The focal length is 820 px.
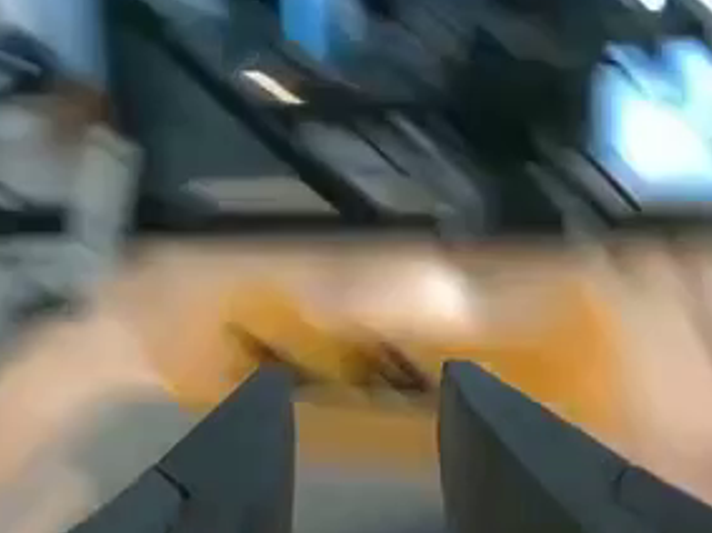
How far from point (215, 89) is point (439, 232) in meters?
0.246

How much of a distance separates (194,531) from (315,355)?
0.402 m

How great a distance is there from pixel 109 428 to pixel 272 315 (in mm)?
147

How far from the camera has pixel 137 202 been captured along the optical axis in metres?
0.813

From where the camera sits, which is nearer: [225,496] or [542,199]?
[225,496]

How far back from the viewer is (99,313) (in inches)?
24.16

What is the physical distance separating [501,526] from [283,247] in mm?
646

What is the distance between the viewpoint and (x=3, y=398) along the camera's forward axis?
0.498 meters

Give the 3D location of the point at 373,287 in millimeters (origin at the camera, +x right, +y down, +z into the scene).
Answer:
(12, 16, 624)

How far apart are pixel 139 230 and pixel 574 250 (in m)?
0.407

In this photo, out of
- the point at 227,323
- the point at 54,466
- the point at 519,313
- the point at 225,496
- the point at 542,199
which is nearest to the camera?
the point at 225,496

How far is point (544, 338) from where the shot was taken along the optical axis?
42.9 cm

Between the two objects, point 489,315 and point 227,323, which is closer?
point 227,323

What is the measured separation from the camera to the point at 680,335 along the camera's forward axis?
0.521m

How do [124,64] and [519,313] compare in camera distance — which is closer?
[519,313]

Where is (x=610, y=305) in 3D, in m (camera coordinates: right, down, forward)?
(0.172, 0.026, 0.569)

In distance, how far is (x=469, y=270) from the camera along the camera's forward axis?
643 millimetres

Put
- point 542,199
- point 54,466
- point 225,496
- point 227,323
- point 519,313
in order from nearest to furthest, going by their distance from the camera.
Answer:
1. point 225,496
2. point 54,466
3. point 227,323
4. point 519,313
5. point 542,199

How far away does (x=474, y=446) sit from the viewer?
9.0 centimetres

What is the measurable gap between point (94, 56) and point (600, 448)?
28.90 inches

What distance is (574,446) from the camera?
0.081 m

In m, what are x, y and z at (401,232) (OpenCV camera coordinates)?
(0.039, -0.031, 0.735)

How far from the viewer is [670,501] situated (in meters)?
0.070
